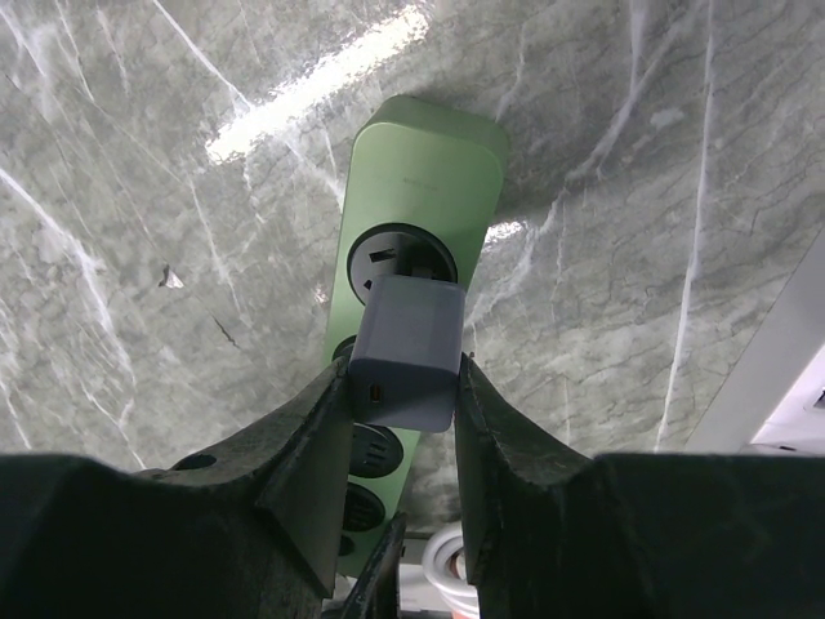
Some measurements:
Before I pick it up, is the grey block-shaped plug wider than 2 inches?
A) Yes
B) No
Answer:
B
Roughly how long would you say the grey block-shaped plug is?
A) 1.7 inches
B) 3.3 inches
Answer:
A
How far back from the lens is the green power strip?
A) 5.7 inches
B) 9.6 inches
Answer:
A
